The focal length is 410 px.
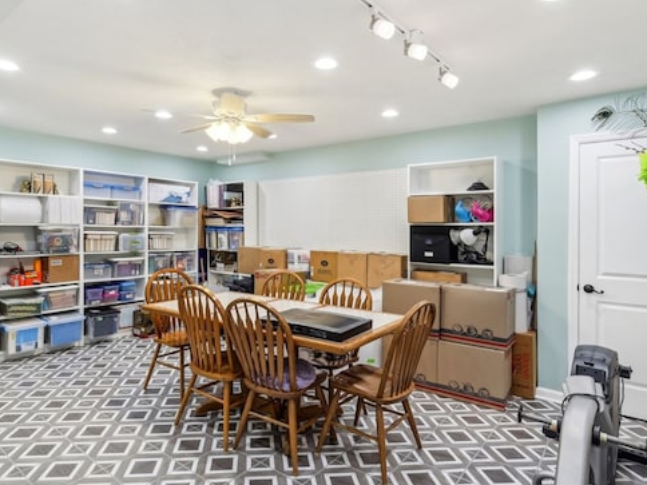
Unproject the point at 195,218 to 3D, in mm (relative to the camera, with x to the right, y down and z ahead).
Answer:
(-1887, -356, 5915)

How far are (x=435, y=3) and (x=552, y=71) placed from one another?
4.29 ft

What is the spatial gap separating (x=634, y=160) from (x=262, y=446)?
10.9ft

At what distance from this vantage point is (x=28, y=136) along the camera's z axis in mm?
4364

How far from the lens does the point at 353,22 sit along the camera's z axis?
82.5 inches

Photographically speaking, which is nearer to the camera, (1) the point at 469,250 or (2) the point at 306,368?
(2) the point at 306,368

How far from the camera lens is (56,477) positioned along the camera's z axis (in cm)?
217

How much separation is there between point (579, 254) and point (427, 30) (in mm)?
2243

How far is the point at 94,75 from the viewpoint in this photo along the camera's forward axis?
8.94ft

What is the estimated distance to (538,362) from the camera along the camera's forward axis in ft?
11.8

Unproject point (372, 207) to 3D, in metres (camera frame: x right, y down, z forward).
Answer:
(0.54, -0.40, 4.74)

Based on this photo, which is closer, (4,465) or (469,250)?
(4,465)

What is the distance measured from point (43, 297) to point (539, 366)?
4902 mm

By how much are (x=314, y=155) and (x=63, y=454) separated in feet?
13.4

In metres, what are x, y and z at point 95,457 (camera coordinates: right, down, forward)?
(-1.36, 1.28, 2.37)

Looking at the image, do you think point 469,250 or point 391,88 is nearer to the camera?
point 391,88

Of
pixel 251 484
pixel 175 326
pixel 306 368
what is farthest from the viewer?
pixel 175 326

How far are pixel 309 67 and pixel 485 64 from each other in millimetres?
1131

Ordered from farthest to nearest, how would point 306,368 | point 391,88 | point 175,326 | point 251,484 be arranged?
point 175,326, point 391,88, point 306,368, point 251,484

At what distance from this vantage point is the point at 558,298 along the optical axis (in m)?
3.51

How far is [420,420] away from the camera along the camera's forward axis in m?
3.04

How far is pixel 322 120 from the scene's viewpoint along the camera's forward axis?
159 inches

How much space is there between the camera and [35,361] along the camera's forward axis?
13.3 feet
